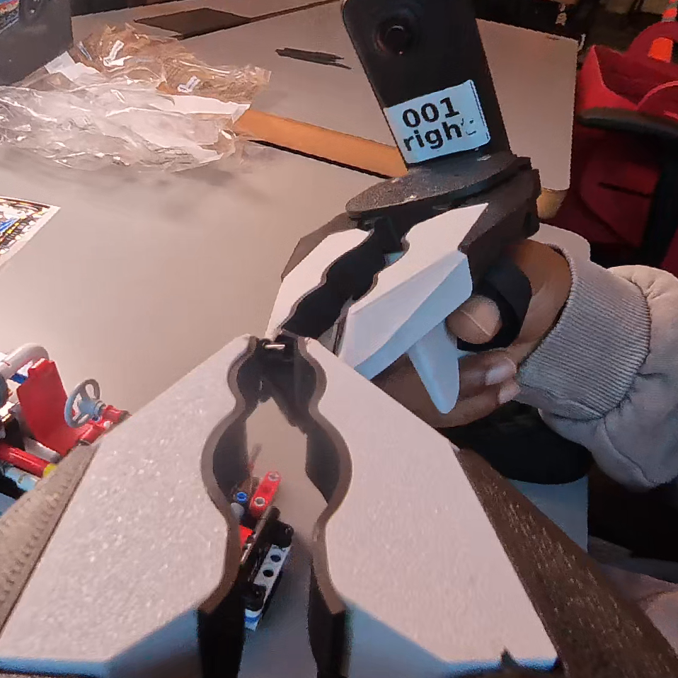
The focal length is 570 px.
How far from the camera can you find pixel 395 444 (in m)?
0.098

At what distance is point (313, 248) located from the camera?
241 mm

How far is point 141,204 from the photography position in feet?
1.694

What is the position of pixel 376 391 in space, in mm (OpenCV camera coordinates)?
(6, 11, 111)

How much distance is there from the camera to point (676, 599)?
0.241 m

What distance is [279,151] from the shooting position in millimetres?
679

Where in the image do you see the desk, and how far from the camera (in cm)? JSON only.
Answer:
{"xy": [152, 276], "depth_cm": 42.4}

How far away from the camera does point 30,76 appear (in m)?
0.583

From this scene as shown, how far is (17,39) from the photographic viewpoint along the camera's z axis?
614 mm

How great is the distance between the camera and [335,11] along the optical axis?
1.350m

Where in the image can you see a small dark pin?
[272,344]
